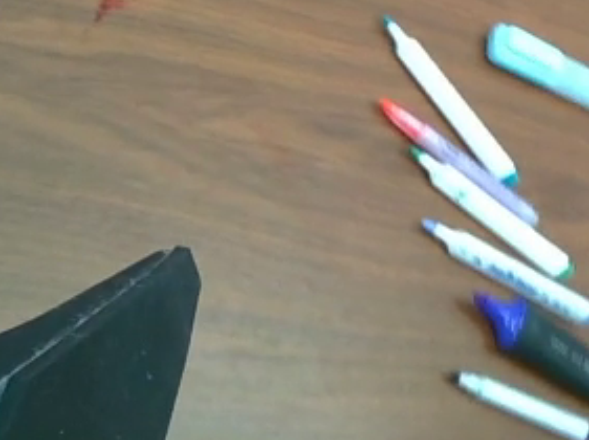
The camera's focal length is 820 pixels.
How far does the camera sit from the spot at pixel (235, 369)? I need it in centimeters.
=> 34.5 cm.
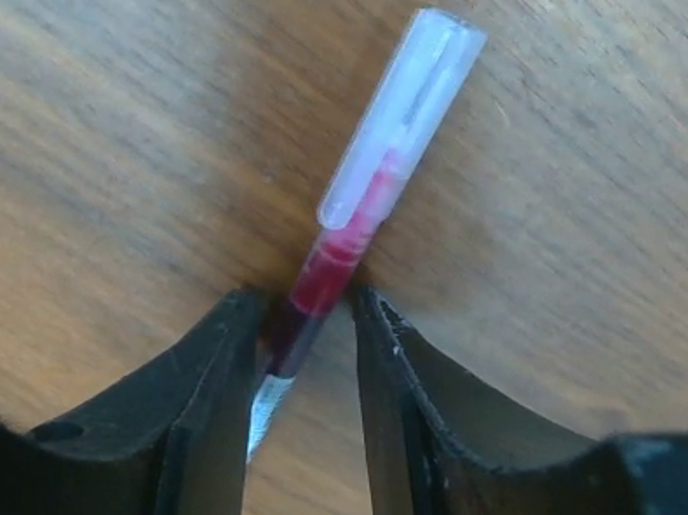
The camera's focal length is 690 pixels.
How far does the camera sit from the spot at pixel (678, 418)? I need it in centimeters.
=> 16.7 cm.
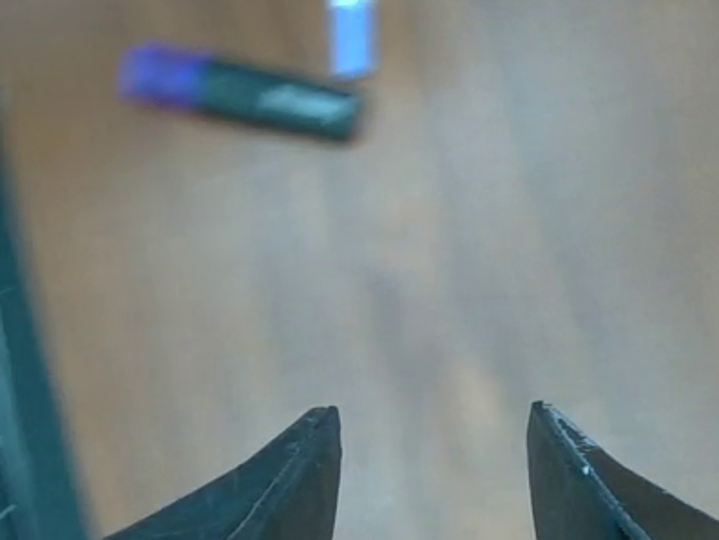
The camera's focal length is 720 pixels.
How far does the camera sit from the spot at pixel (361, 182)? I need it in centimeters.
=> 33.4 cm.
